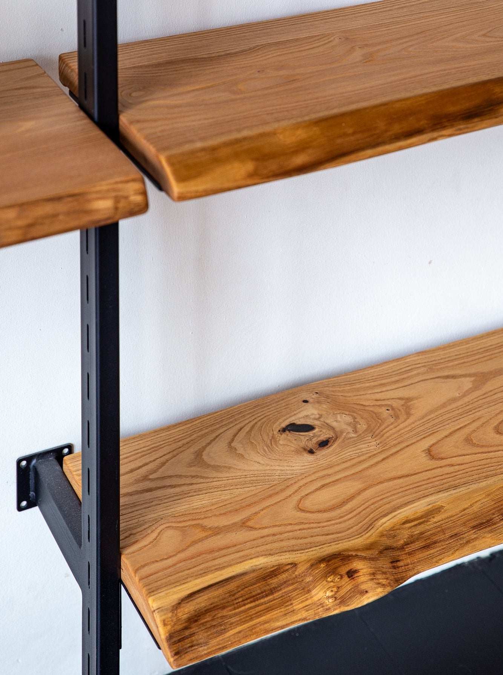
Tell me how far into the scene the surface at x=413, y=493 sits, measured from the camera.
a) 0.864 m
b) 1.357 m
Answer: b
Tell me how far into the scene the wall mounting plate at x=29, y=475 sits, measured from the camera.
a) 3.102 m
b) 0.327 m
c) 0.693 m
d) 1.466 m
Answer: d
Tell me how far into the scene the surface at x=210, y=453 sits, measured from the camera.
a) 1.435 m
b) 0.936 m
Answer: a
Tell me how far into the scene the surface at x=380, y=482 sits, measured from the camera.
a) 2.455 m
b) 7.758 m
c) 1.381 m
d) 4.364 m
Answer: c
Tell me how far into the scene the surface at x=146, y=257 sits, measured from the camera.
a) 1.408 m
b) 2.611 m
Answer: a
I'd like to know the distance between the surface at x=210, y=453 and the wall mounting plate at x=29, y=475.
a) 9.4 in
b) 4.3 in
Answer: a
